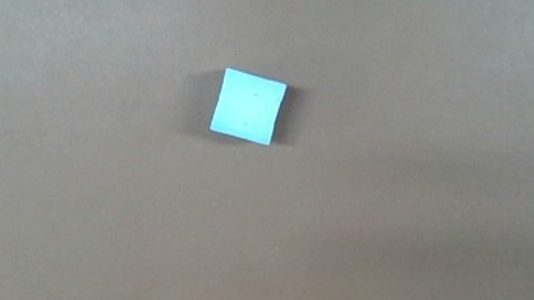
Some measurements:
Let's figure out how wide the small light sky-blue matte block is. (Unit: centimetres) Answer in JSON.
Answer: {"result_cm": 5.8}
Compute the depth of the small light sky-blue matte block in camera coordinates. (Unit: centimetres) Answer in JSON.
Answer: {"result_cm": 56.1}
